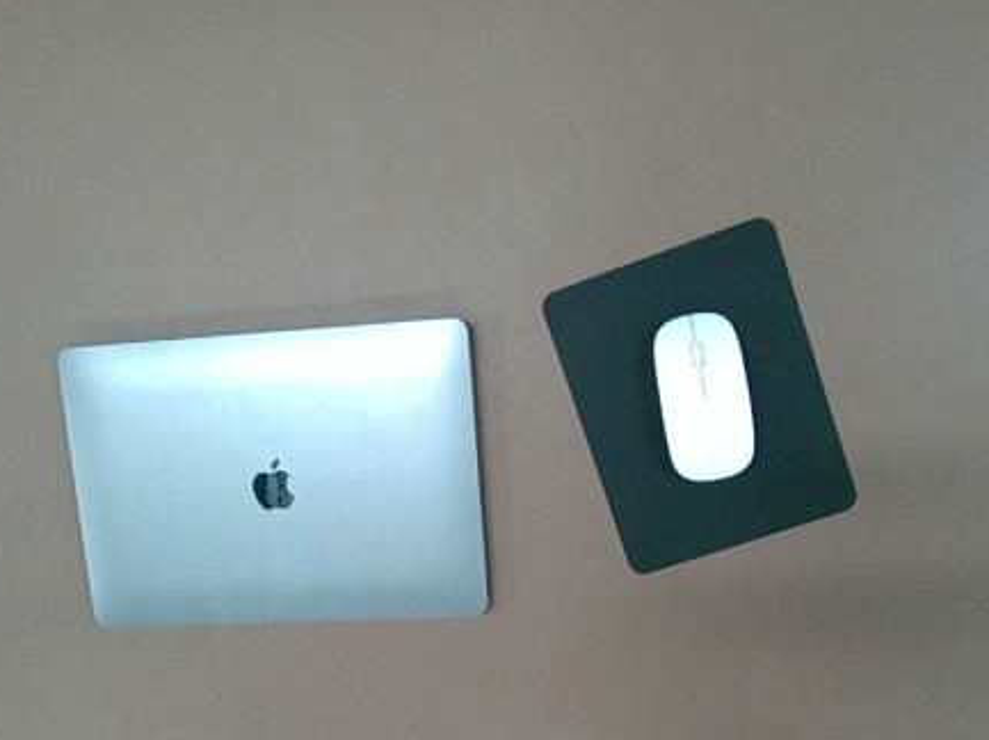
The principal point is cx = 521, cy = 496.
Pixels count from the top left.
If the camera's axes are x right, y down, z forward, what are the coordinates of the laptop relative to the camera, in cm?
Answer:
[-17.3, -1.5, 64.0]
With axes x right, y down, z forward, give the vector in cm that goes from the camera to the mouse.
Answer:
[12.4, -4.5, 58.4]
